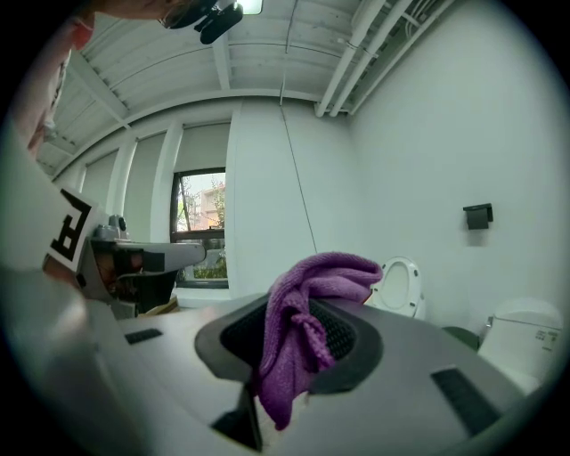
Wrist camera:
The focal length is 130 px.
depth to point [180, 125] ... 1.2 metres
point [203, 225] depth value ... 1.4 metres
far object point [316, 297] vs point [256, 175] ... point [256, 175]
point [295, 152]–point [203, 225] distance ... 1.3 metres
